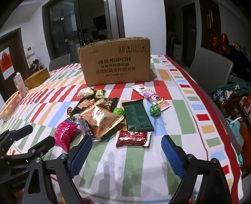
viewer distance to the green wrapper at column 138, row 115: 209mm
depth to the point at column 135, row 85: 312mm
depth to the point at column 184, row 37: 2387mm
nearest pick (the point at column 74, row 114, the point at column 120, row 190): the point at column 120, row 190
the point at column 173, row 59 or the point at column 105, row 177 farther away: the point at column 173, row 59
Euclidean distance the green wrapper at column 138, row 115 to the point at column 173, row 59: 3619mm
